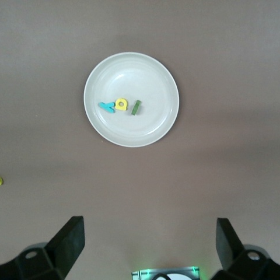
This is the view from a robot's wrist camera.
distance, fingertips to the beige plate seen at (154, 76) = 0.370 meters
